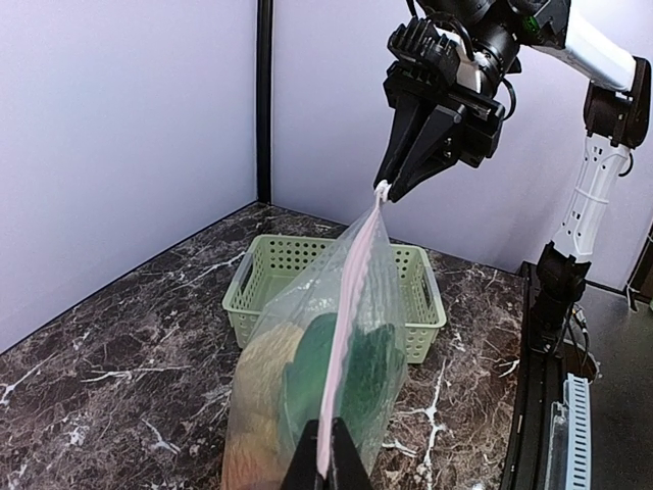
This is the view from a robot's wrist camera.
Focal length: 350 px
1. Quick one: the surface at (474, 238) nearer the lens than the surface at (133, 404)? Return a boolean.
False
2. Now determine: the surface at (254, 30) or the surface at (466, 283), which is farther from the camera? Answer in a sentence.
The surface at (254, 30) is further away.
3. The surface at (27, 125) and the surface at (237, 87): how much farther off is the second one (centimetres)? Answer in a sentence.
The surface at (237, 87) is farther by 40.7 cm.
